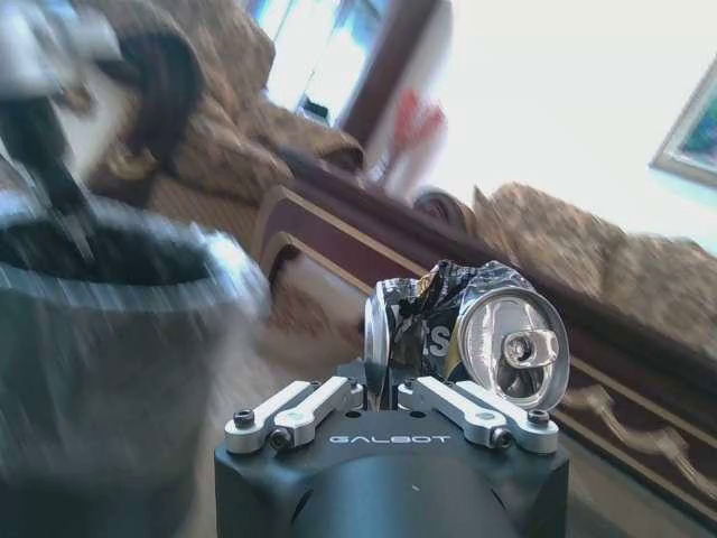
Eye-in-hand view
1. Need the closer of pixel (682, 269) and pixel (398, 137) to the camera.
pixel (682, 269)
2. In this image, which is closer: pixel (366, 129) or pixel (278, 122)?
pixel (278, 122)
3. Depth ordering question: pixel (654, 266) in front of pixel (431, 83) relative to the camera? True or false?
True.
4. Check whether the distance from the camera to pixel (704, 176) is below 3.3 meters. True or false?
True.
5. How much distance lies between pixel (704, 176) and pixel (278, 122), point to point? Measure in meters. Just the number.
2.24
